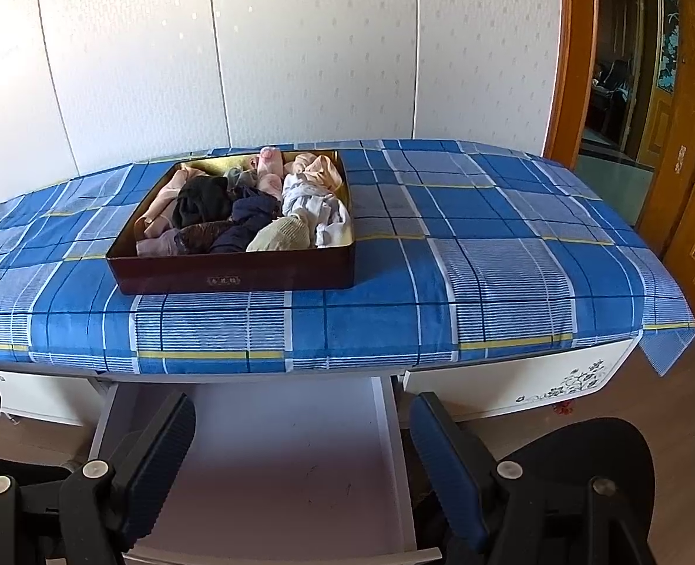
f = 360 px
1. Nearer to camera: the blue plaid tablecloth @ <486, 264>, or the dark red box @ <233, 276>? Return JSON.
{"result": "dark red box"}
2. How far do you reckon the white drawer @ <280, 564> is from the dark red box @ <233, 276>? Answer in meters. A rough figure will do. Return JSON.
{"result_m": 0.32}
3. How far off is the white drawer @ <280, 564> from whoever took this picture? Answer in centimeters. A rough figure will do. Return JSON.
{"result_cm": 30}
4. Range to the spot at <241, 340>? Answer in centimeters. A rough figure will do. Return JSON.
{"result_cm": 35}
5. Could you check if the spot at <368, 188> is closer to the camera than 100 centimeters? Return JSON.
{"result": true}
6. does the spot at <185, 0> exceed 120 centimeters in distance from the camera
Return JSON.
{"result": false}
